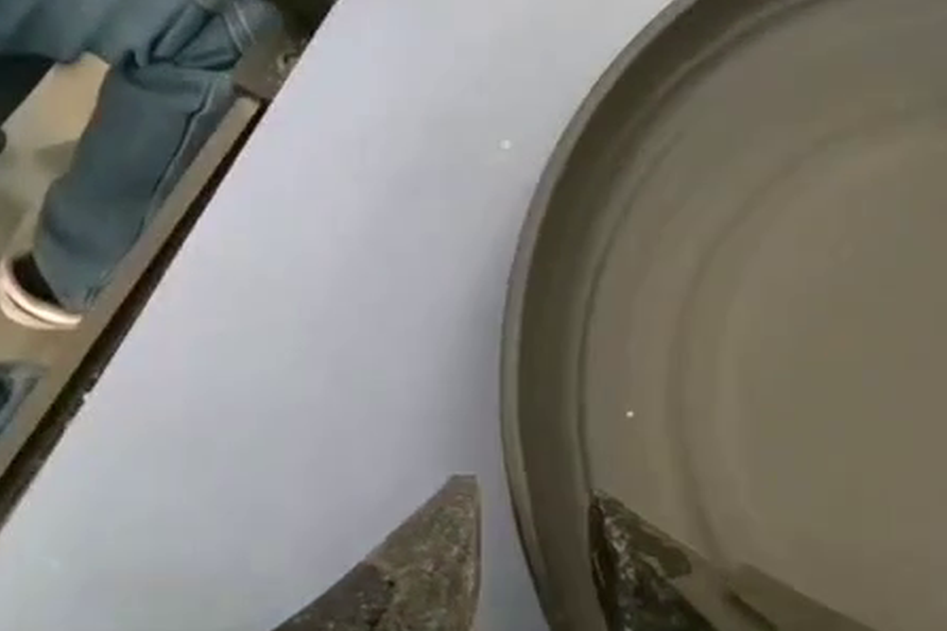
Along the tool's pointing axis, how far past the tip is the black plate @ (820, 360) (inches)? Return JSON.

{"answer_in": 0.9}

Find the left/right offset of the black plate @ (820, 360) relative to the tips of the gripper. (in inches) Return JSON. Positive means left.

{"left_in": -2.2}

